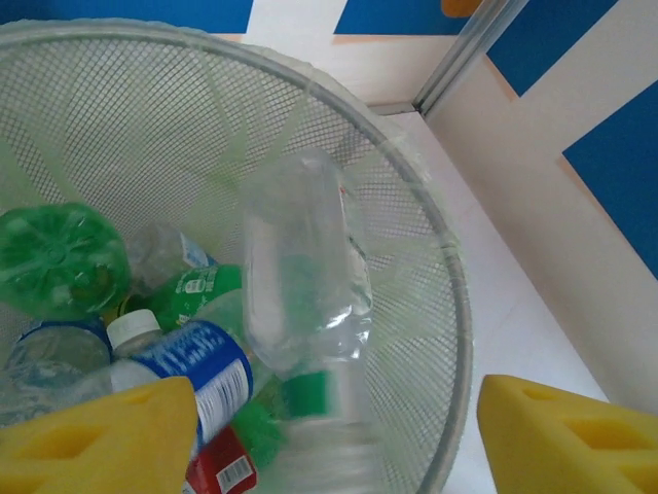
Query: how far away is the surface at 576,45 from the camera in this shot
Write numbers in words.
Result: Fifty-six centimetres.
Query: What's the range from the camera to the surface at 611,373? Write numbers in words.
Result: Sixty-three centimetres.
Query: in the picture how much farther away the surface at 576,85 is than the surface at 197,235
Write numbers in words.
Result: Twenty-two centimetres.
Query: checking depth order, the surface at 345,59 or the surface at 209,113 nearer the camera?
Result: The surface at 209,113.
